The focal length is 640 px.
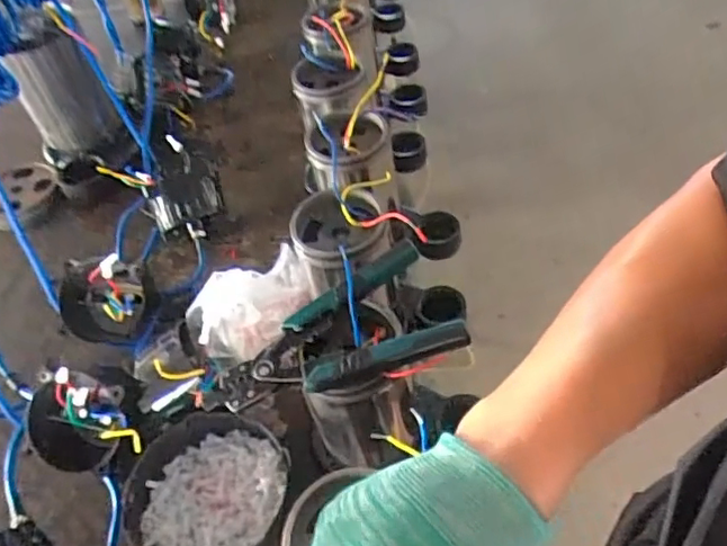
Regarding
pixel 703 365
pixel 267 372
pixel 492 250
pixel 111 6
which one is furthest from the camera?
pixel 492 250

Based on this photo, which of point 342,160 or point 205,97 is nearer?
point 342,160

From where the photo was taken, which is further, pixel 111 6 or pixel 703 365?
pixel 111 6

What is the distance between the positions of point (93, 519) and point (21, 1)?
566 millimetres

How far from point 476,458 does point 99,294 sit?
0.562 meters

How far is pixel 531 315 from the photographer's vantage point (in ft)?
5.786

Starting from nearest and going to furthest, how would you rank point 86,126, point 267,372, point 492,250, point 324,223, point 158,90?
point 267,372 < point 324,223 < point 86,126 < point 158,90 < point 492,250

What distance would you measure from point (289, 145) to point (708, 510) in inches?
29.60

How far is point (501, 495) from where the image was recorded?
278 mm

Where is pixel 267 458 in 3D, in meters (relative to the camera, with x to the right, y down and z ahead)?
(-0.089, 0.173, 0.605)

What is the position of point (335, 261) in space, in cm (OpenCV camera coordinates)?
(-2.4, -1.0, 55.8)

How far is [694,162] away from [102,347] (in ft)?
7.674

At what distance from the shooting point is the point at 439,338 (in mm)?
453

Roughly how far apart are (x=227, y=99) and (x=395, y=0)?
0.385 metres

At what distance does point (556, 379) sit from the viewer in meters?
0.319

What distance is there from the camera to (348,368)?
1.505ft

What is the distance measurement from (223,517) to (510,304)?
132.2 cm

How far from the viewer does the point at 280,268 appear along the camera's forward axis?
2.385 ft

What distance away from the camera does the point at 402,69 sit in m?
1.063

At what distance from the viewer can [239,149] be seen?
94.4 centimetres

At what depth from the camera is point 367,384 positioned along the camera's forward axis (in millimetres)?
468

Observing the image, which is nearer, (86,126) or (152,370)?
(152,370)

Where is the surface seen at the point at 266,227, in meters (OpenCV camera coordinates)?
(-0.126, -0.059, 0.833)
